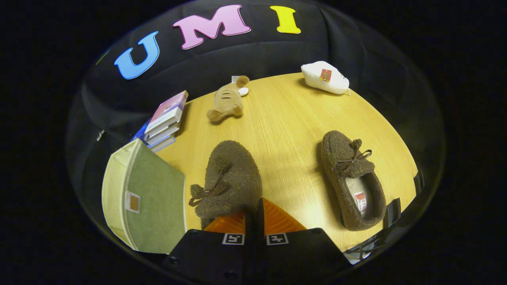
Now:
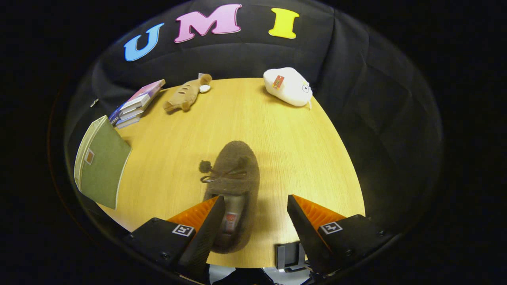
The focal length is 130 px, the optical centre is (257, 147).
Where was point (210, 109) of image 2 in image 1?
[267, 109]
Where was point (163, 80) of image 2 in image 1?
[185, 92]
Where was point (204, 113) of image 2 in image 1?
[264, 114]
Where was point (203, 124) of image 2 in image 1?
[272, 124]
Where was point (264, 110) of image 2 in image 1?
[318, 102]
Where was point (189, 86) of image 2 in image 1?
[228, 90]
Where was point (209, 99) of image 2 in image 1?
[256, 101]
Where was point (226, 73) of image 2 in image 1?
[253, 73]
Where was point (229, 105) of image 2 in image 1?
[283, 102]
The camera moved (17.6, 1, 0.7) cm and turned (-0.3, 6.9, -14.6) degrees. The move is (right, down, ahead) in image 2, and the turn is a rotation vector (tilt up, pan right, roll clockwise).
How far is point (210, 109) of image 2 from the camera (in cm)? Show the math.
Match in image 1: (267, 109)
Lens distortion: too large to triangulate
Depth by eye ≈ 40.4 cm
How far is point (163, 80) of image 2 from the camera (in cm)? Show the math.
Match in image 1: (185, 92)
Lens distortion: too large to triangulate
Depth by eye ≈ 44.7 cm
